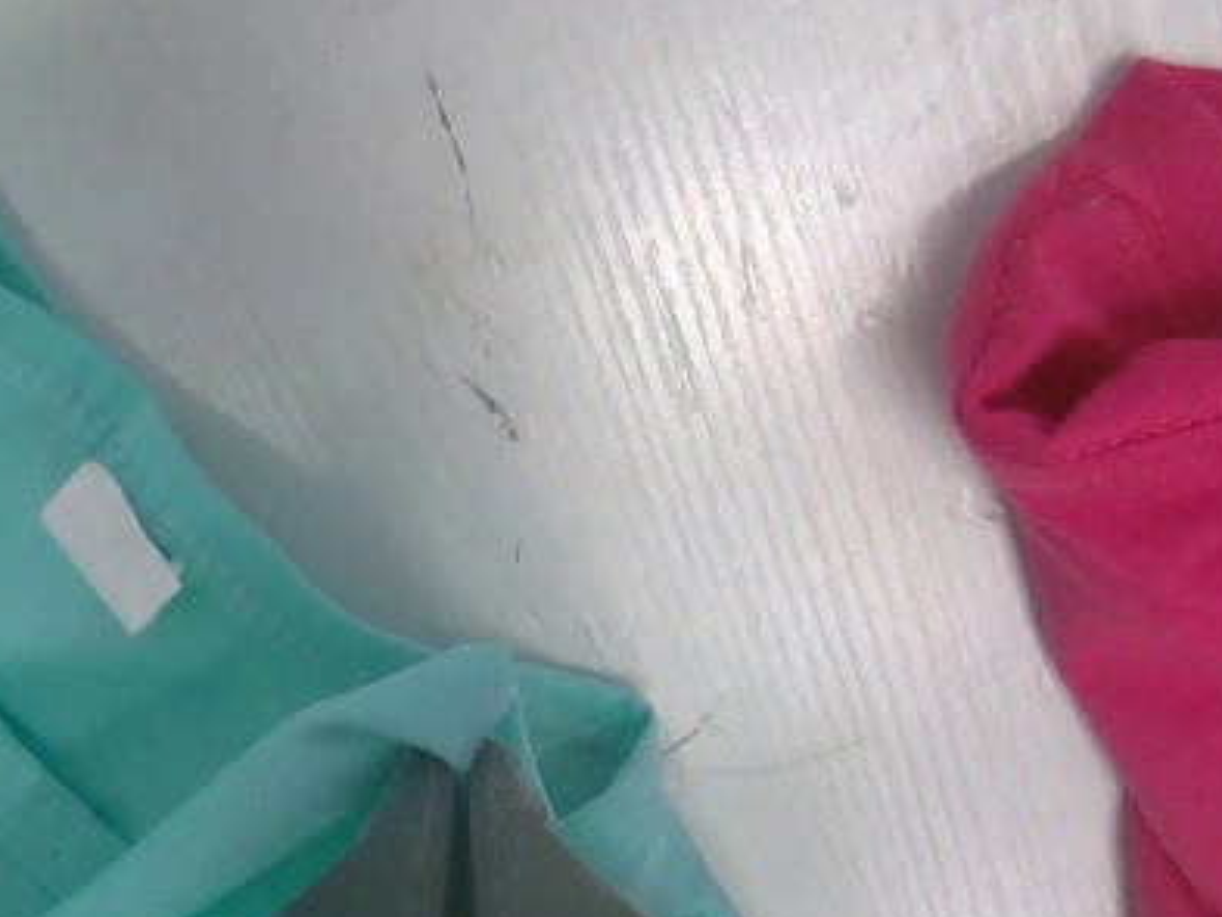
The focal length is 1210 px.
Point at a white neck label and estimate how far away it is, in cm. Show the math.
Position in the image: (113, 542)
Edges: (66, 483), (161, 610)
Size in the image = sqrt((161 - 66)^2 + (610 - 483)^2) = 159 px
True size: about 2.6 cm
Distance from the camera = focal length * true size / size in the image = 1210 * 2.6 / 159 = 19.8 cm
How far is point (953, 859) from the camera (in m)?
0.228
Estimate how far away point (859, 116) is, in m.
0.180
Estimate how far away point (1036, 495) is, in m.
0.172
